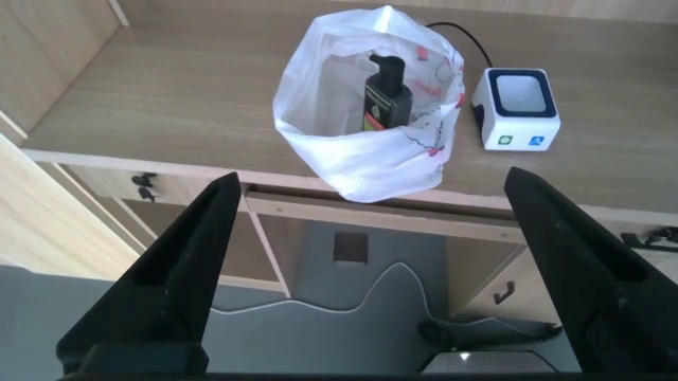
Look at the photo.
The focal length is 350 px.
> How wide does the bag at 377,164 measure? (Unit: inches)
10.3 in.
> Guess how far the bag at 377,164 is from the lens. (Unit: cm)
42.2 cm.
